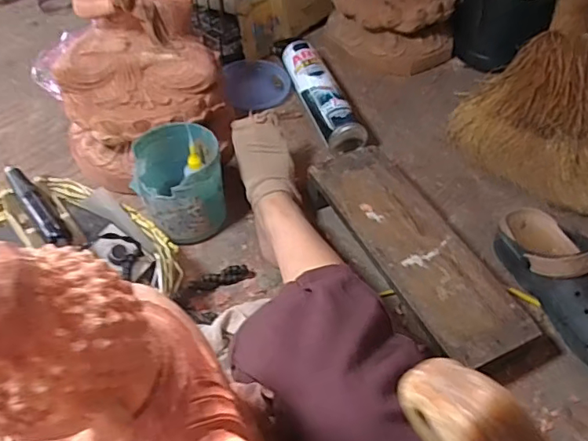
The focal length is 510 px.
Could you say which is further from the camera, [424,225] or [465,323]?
[424,225]

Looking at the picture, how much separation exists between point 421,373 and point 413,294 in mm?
393

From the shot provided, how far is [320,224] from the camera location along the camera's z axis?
712 mm

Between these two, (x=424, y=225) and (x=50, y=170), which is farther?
(x=50, y=170)

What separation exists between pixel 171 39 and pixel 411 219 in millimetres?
394

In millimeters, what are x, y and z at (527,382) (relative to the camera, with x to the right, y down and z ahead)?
(253, 176, 558)

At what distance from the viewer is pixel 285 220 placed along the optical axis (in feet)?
1.906

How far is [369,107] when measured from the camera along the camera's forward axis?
2.873 ft

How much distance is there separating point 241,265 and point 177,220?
99 mm

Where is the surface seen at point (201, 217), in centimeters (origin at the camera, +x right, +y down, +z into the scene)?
(-11.8, -0.3, 65.6)

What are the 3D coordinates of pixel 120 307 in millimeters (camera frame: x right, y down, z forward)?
(-63, 32, 188)

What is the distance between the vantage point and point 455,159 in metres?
0.787

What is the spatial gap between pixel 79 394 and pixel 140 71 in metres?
0.593

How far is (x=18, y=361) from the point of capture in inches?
6.39

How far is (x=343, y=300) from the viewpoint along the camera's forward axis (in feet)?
1.301

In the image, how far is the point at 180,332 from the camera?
0.244 meters

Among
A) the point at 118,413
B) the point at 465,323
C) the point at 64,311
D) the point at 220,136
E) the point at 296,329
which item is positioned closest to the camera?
the point at 64,311

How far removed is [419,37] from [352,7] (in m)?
0.130

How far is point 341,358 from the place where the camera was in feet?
1.062

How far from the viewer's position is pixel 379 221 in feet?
2.095

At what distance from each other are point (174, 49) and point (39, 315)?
58.9 centimetres

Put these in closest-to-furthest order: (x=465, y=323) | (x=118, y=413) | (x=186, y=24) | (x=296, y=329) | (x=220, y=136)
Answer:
1. (x=118, y=413)
2. (x=296, y=329)
3. (x=465, y=323)
4. (x=186, y=24)
5. (x=220, y=136)

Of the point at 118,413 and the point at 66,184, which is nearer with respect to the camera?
the point at 118,413
